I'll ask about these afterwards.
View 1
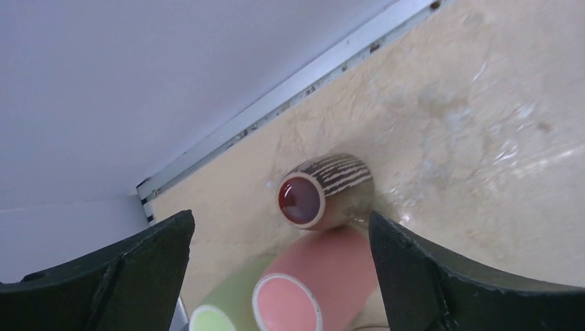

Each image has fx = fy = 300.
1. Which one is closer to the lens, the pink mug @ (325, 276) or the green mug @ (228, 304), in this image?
the pink mug
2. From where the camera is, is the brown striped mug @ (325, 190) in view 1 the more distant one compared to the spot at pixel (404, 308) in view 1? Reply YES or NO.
YES
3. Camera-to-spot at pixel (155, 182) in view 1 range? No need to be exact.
0.44 metres
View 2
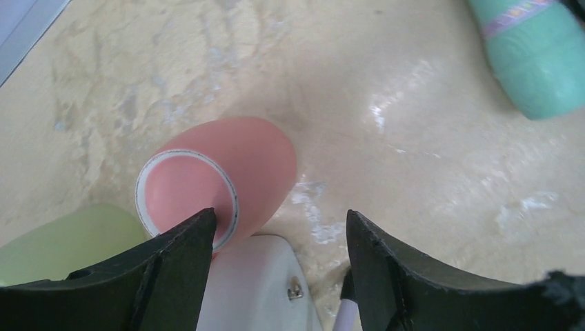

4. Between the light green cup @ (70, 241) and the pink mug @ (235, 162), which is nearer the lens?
the pink mug
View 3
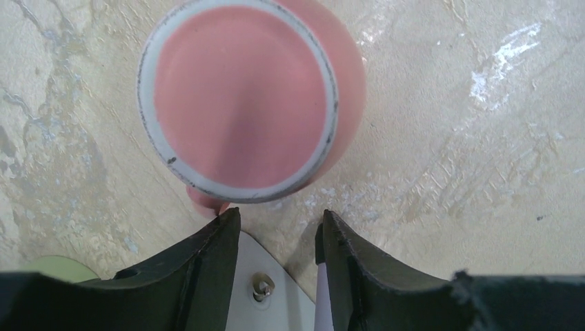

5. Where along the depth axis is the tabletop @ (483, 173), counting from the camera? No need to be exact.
0.18 metres
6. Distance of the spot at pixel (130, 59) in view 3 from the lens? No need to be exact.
0.18 metres
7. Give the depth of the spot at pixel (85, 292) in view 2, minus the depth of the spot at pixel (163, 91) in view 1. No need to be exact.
-0.20 metres
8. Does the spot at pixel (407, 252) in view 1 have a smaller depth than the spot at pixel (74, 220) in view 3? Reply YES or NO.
YES
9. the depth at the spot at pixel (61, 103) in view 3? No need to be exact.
0.20 metres
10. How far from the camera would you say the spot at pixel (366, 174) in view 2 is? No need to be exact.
0.24 metres
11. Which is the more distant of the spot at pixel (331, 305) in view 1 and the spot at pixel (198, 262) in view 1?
the spot at pixel (198, 262) in view 1
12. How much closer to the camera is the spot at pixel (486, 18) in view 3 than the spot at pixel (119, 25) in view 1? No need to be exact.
0.03 metres
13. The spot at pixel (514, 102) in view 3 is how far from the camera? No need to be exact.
0.16 metres
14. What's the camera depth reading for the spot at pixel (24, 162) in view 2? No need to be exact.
0.28 metres
